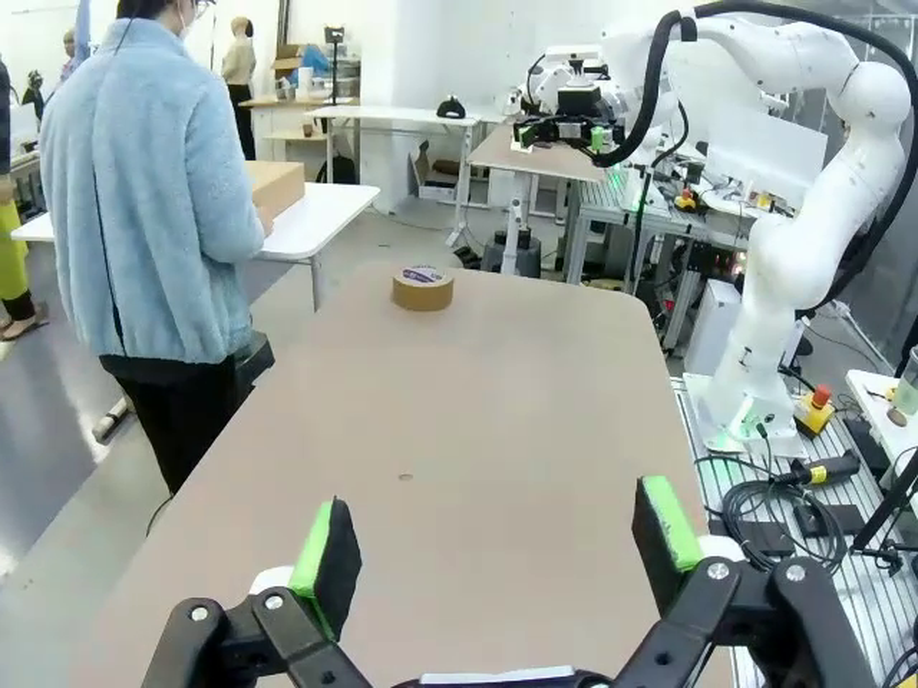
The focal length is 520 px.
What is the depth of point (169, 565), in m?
0.43
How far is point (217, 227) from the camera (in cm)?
73.6
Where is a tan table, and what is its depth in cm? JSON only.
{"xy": [474, 432], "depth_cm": 64.6}
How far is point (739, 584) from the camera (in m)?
0.09
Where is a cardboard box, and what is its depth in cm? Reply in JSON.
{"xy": [274, 185], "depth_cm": 124.5}
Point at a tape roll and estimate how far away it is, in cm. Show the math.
Position in the image: (423, 287)
Edges: (392, 288), (452, 288)
Size in pixels = 452 - 392 = 60 px
Actual size ≈ 10.5 cm
Depth = focal length × actual size / size in pixels = 520 × 10.5 / 60 = 91.0 cm
